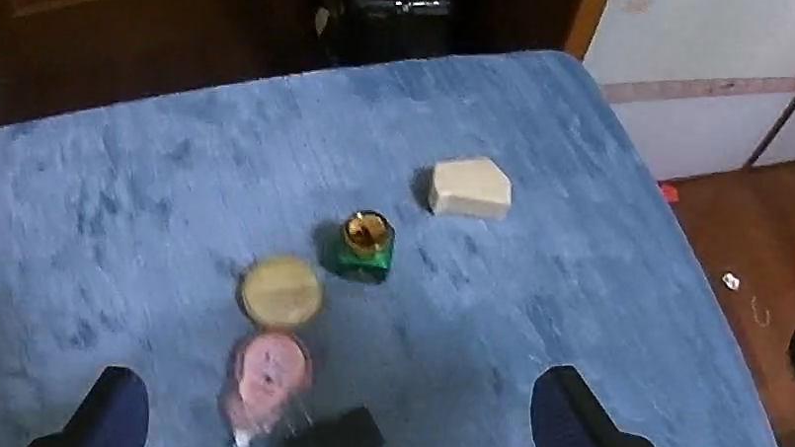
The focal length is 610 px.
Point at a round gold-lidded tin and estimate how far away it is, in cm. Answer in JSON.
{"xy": [281, 291], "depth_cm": 39.3}
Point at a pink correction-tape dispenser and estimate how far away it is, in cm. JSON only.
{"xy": [269, 378], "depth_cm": 35.8}
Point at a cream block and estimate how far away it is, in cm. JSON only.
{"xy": [471, 188], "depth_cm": 43.1}
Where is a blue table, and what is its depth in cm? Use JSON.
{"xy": [95, 246], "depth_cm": 41.9}
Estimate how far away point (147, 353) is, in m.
0.378
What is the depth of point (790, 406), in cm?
100.2
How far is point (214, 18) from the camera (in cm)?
142.9
